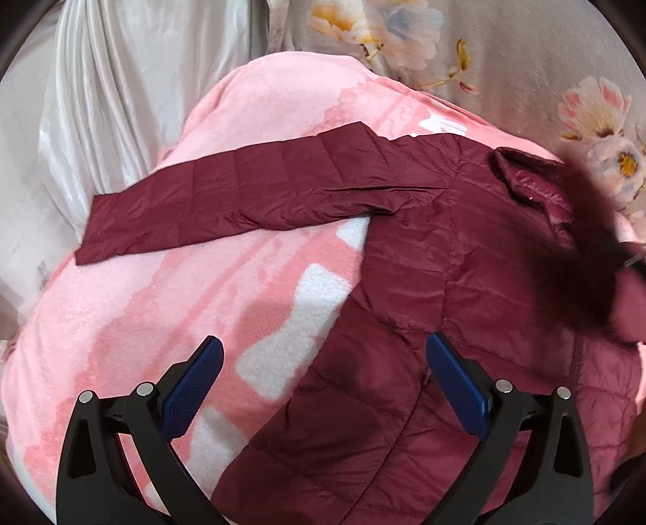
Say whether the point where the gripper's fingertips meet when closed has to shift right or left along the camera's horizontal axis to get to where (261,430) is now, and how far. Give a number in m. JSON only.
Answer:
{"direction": "left", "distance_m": 0.038}

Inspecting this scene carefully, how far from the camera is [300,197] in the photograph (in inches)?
9.84

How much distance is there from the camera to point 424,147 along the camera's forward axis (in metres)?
0.309

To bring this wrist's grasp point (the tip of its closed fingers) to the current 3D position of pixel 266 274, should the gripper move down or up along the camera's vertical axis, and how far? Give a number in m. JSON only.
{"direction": "up", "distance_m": 0.025}

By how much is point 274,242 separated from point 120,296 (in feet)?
0.579

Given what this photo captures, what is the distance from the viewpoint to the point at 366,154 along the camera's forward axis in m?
0.278

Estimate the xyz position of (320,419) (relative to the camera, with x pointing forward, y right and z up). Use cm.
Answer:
(13.1, -0.2, -9.6)

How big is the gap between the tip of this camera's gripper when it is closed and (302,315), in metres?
0.060

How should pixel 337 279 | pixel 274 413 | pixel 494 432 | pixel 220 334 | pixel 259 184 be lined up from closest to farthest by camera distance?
pixel 494 432
pixel 274 413
pixel 220 334
pixel 337 279
pixel 259 184

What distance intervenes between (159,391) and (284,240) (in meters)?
0.182

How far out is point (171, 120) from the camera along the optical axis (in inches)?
12.82

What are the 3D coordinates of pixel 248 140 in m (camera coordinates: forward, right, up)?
(0.312, -0.107, 0.173)

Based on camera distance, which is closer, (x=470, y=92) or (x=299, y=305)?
(x=299, y=305)

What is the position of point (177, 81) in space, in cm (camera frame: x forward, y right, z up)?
(28.6, -25.1, 31.2)

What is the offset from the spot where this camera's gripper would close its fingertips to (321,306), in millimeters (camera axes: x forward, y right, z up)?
(62, -1, 0)

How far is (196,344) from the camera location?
170 millimetres

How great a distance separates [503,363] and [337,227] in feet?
0.643

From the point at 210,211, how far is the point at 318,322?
16.7 centimetres

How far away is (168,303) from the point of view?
19.0cm

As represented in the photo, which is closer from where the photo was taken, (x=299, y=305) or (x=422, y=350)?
(x=422, y=350)

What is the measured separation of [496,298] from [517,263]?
67mm

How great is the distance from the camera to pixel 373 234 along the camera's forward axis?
0.229 m

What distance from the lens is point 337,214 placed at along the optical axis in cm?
23.8

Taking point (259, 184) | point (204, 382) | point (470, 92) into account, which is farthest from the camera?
point (470, 92)

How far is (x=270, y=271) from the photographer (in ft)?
0.695

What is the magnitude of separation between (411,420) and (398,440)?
1.7cm

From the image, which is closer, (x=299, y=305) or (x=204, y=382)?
(x=204, y=382)
